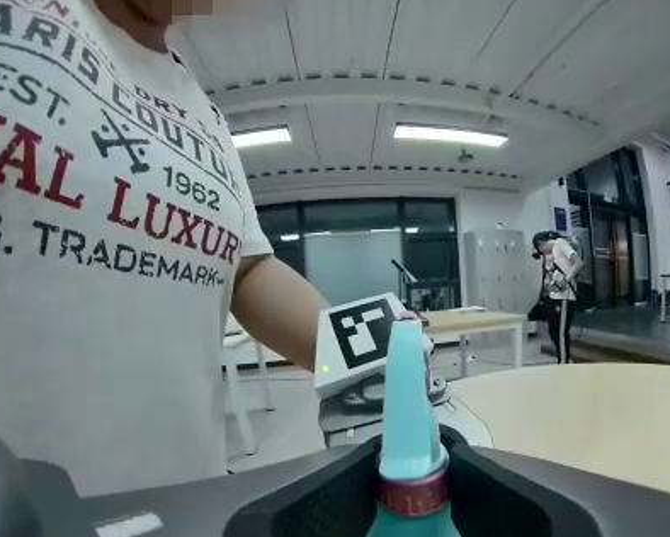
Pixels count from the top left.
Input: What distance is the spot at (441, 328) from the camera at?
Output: 133.8 centimetres.
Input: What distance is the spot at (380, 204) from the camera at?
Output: 436.6 centimetres.
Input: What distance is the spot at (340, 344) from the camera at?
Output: 17.5 centimetres.
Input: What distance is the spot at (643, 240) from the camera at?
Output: 318.8 centimetres.
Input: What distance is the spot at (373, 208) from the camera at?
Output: 437.2 centimetres.
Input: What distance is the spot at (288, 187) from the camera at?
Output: 424.5 centimetres.
